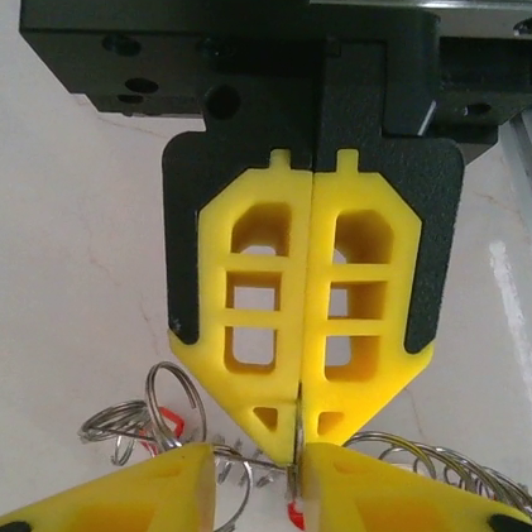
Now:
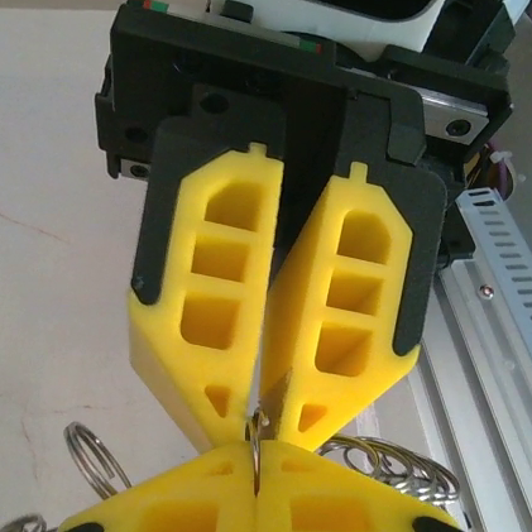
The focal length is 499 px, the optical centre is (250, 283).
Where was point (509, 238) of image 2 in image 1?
out of view
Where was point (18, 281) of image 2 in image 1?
[123, 179]
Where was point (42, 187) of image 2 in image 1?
hidden
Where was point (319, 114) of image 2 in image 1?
moved
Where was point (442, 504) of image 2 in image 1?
out of view
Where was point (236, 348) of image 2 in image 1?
moved
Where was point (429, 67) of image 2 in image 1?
moved
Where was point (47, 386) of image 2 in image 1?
[158, 272]
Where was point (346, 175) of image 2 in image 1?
moved
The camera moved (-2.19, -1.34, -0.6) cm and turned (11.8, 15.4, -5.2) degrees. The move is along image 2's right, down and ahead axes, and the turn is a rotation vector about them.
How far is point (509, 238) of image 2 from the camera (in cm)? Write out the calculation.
Same point in image 1: out of view, so can't triangulate
Depth by eye: about 38.7 cm
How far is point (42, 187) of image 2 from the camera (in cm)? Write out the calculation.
Same point in image 1: hidden, so can't triangulate
Depth by eye: about 37.5 cm
